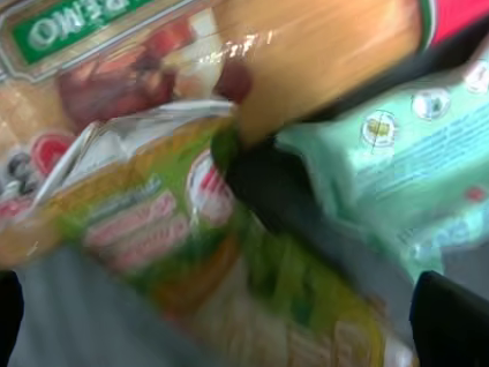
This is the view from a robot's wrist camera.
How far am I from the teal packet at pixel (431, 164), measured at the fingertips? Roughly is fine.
9 centimetres
